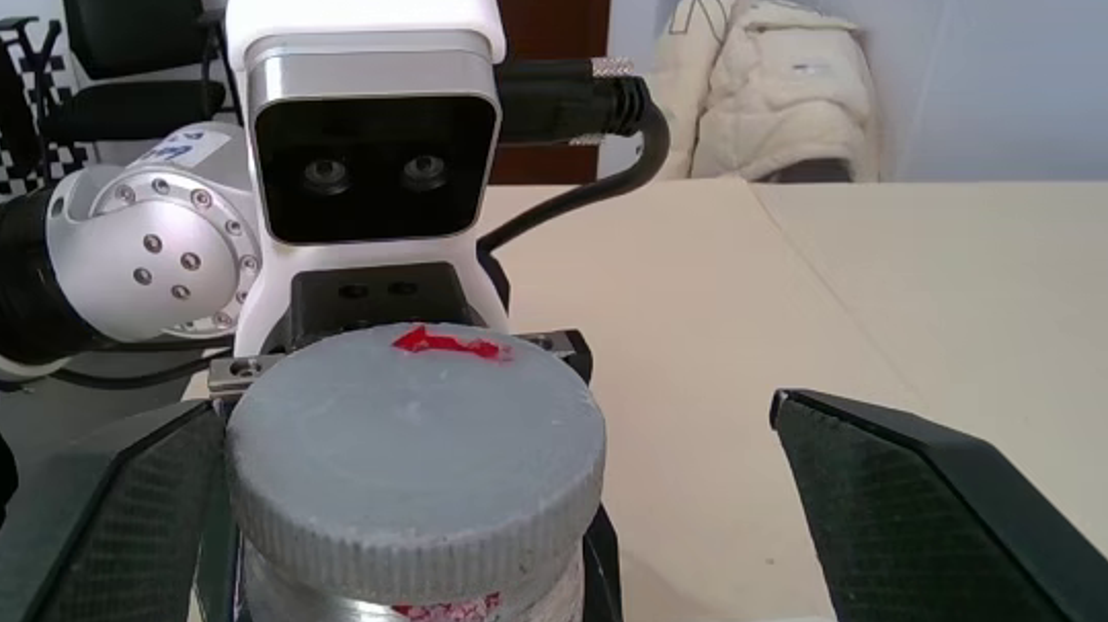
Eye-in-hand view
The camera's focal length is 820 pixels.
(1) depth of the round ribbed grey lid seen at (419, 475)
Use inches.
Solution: The camera is 3.5 in from the round ribbed grey lid seen at (419, 475).
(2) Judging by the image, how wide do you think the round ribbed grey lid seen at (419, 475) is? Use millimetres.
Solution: Around 41 mm, I'd say.
